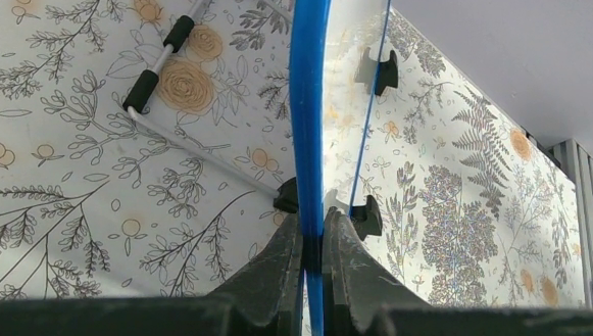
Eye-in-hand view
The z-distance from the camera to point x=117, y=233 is 8.8 inches.
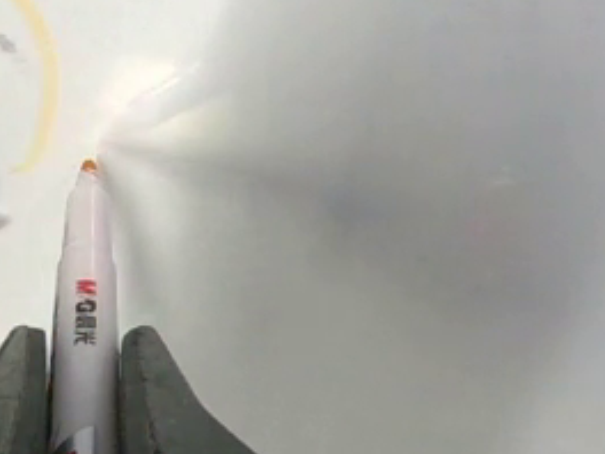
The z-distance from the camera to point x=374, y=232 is 8.0 inches.
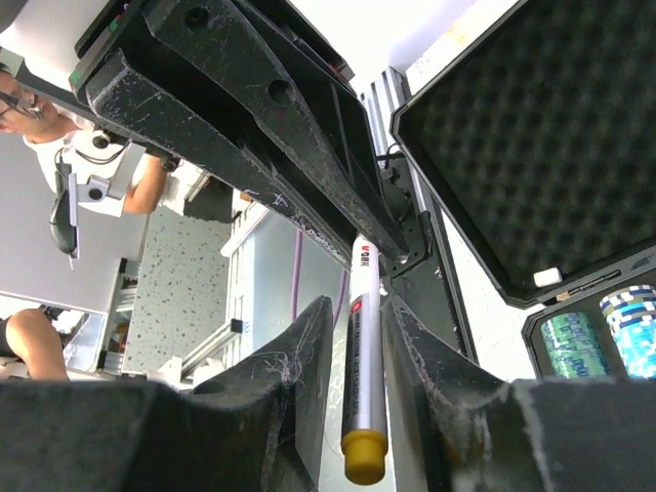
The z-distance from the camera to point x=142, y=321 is 86.8 inches.
